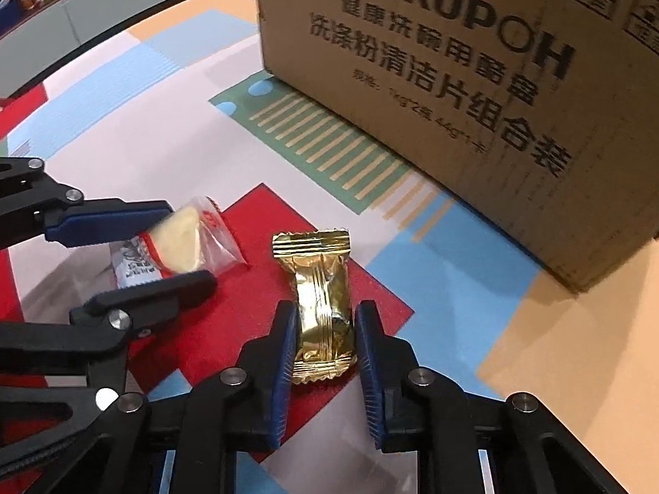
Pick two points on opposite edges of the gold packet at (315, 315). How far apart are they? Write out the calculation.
True size ≈ 5.6 cm
Edges: (310, 232), (319, 380)
Apparent size = √((319 − 310)² + (380 − 232)²) = 148 px
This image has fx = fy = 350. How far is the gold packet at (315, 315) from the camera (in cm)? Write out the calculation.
Distance = focal length × true size / apparent size = 350 × 5.6 / 148 = 13.2 cm
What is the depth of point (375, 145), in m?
0.187
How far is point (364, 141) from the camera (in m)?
0.190
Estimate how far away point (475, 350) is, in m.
0.125
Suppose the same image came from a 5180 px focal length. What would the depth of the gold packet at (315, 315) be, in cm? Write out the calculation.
Distance = focal length × true size / apparent size = 5180 × 5.6 / 148 = 196.0 cm
